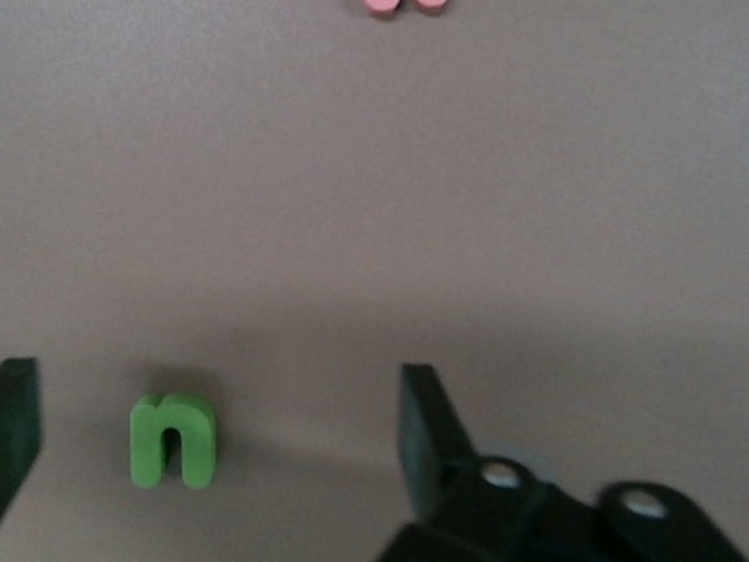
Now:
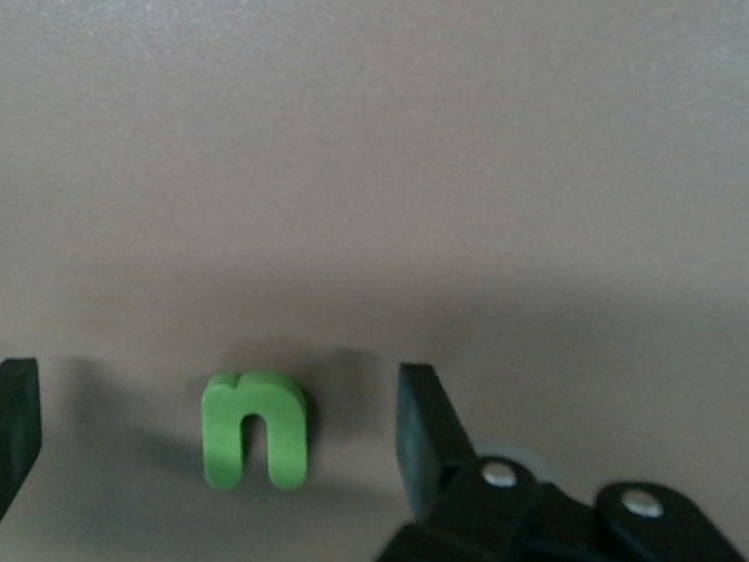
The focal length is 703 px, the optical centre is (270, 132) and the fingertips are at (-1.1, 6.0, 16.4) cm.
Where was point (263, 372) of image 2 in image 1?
[181, 394]
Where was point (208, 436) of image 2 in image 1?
[135, 446]
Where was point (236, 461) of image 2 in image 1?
[157, 466]
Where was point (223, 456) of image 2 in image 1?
[147, 462]
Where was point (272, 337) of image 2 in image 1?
[189, 365]
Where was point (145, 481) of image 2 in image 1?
[83, 484]
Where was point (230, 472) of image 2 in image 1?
[152, 475]
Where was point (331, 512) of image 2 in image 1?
[233, 508]
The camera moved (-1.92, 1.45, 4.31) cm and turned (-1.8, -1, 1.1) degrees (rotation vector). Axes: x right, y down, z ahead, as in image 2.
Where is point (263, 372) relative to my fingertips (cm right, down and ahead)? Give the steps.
In image 1: (181, 394)
Lens distortion: small
With the camera's turn undone = (181, 394) rotated by (1.8, 1, -1.1) degrees = (199, 370)
Shift in x = 199 − 263 = -64 px
Pixels from centre = 199 − 270 = -71 px
Depth = (focal length × move right − pixels from centre × move ahead) / shift = (703 × (-1.92) − (-71) × 4.31) / (-64) = (-1349.76 − (-306.01)) / (-64) = -1043.75 / (-64) = 16.3 cm
Right of the camera = (x − centre x) × depth / focal length = (263 − 270) × 16.3 / 703 = -0.2 cm
Down from the camera = (y − centre y) × depth / focal length = (372 − 132) × 16.3 / 703 = 5.6 cm
From the fingertips = (right, down, depth) − fingertips = (-0.2, 5.6, 16.3) − (-1.1, 6.0, 16.4) = (0.9, -0.4, -0.1) cm
Between the fingers? yes
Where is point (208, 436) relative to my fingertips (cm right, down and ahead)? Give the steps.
In image 1: (135, 446)
Lens distortion: small
With the camera's turn undone = (135, 446) rotated by (1.8, 1, -1.1) degrees = (155, 421)
Shift in x = 155 − 208 = -53 px
Pixels from centre = 155 − 270 = -115 px
Depth = (focal length × move right − pixels from centre × move ahead) / shift = (703 × (-1.92) − (-115) × 4.31) / (-53) = (-1349.76 − (-495.65)) / (-53) = -854.11 / (-53) = 16.1 cm
Right of the camera = (x − centre x) × depth / focal length = (208 − 270) × 16.1 / 703 = -1.4 cm
Down from the camera = (y − centre y) × depth / focal length = (436 − 132) × 16.1 / 703 = 7.0 cm
From the fingertips = (right, down, depth) − fingertips = (-1.4, 7.0, 16.1) − (-1.1, 6.0, 16.4) = (-0.3, 1.0, -0.3) cm
Between the fingers? yes
